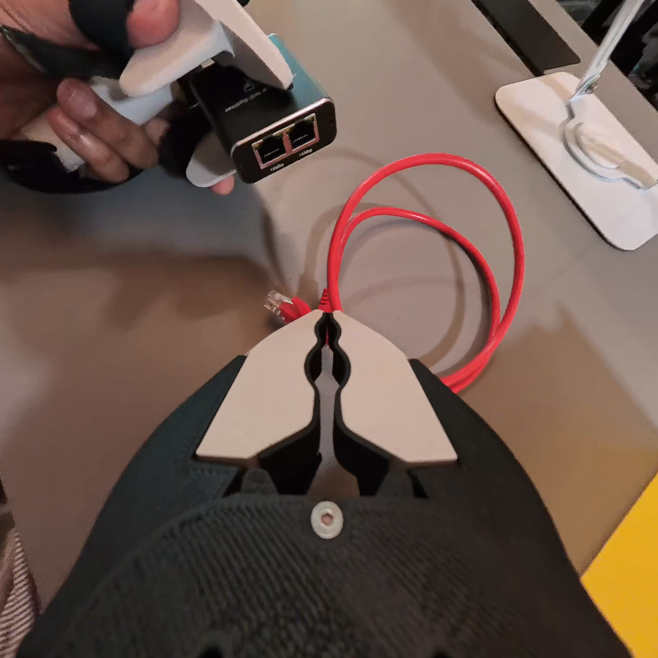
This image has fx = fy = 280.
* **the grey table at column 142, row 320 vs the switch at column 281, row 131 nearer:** The switch.
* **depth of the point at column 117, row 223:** 7 inches.
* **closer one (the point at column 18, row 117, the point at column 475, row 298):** The point at column 18, row 117.
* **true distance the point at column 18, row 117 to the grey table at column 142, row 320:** 5 inches.
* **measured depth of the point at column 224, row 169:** 6 inches.
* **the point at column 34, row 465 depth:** 5 inches.
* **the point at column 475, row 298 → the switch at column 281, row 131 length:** 7 inches.
